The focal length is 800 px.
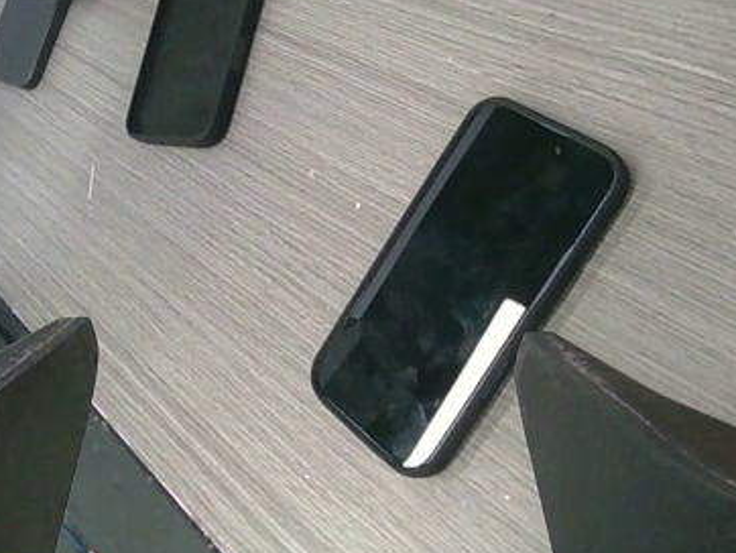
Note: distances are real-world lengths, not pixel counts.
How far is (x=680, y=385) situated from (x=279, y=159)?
0.708 feet

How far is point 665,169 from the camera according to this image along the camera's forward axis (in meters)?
0.300

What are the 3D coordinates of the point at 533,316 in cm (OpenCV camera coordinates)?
(6.2, 1.5, 30.6)

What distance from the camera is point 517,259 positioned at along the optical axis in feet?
1.024

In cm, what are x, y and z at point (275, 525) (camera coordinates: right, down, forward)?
(-4.2, 11.2, 36.0)

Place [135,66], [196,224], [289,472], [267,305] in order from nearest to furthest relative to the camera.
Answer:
[289,472] < [267,305] < [196,224] < [135,66]

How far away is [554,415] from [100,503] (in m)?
0.351

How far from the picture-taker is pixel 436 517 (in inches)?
12.62

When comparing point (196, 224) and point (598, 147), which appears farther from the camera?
point (196, 224)

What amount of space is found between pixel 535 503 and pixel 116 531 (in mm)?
225

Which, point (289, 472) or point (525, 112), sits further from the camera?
point (289, 472)

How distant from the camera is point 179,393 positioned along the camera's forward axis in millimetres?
405

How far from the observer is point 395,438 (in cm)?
32.4

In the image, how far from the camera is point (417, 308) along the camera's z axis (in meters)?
0.331

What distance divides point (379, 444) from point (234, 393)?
0.092 metres

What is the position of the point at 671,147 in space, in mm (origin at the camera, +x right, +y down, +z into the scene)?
(112, -48, 301)

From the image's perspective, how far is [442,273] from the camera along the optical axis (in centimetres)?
32.9

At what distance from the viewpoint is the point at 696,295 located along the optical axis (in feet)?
0.939

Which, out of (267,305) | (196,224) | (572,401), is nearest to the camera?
(572,401)

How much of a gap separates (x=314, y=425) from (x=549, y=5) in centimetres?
20.9

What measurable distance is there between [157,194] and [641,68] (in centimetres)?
26.4

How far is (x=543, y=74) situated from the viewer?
0.334m
